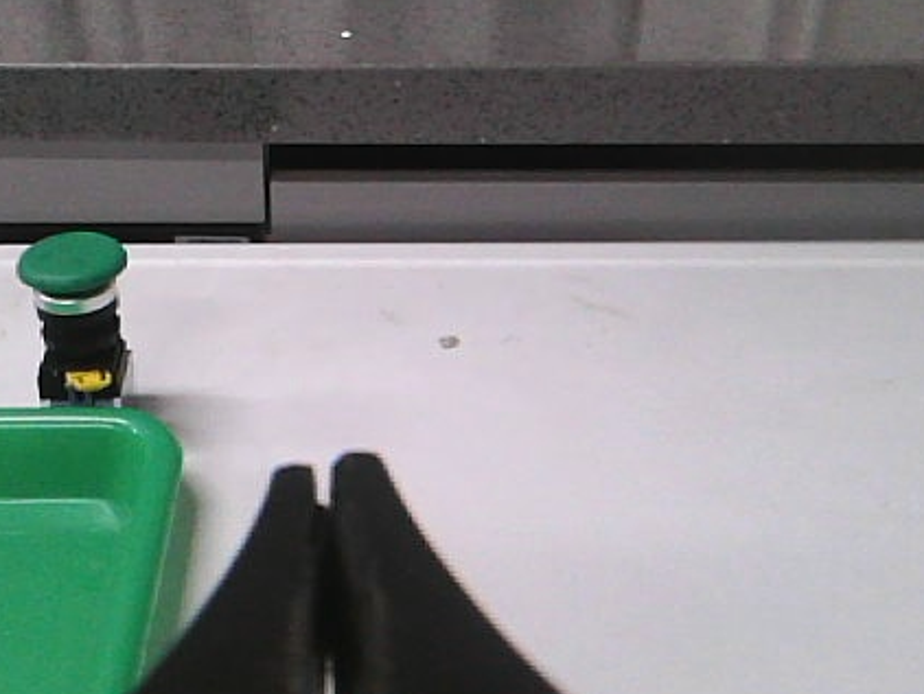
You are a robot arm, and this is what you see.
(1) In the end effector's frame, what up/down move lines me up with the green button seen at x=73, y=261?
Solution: 69 millimetres down
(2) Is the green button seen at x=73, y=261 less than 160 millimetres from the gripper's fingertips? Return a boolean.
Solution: False
